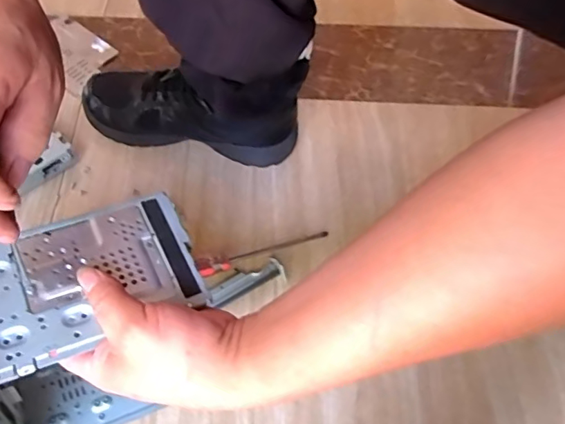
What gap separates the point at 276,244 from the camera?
56.9 centimetres

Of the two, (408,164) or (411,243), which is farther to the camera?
(408,164)

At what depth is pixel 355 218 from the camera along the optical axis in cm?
60.0

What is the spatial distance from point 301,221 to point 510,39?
41.1 cm

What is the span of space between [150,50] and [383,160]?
35.3cm

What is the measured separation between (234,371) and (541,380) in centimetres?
38.0

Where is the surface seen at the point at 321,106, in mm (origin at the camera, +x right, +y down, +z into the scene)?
(44, -133, 691)

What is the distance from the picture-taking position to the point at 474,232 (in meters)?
0.248

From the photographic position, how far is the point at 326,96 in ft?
2.306

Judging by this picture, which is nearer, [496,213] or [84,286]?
[496,213]

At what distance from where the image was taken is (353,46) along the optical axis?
0.776 m

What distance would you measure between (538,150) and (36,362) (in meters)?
0.277

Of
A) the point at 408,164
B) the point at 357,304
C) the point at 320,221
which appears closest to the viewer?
the point at 357,304

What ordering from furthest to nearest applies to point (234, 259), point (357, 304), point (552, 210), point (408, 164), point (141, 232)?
point (408, 164), point (234, 259), point (141, 232), point (357, 304), point (552, 210)

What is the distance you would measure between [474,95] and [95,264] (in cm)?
57.6

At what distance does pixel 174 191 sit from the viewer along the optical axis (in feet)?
1.917

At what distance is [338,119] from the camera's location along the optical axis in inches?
26.93

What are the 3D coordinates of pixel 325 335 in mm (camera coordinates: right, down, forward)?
(20, 63, 264)

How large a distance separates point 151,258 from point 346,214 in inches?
12.15

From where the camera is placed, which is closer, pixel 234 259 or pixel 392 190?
pixel 234 259

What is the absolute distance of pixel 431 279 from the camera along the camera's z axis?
0.251m

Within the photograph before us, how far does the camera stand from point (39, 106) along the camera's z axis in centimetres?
23.3

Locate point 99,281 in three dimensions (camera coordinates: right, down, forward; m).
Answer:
(-0.112, 0.043, 0.296)
